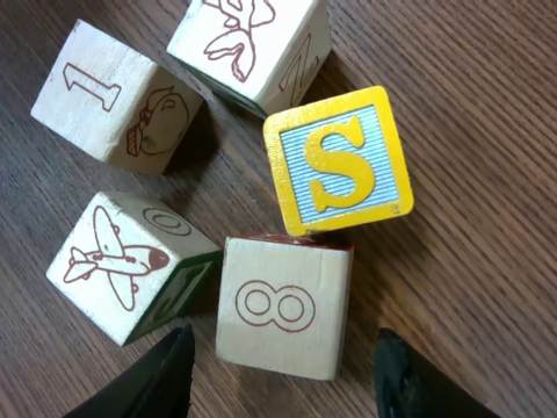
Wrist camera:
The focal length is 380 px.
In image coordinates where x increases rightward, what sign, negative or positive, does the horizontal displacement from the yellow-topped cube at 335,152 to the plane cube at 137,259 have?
negative

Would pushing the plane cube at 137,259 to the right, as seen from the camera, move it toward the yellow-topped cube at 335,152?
yes

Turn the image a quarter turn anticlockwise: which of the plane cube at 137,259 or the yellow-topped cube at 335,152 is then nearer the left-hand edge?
the yellow-topped cube

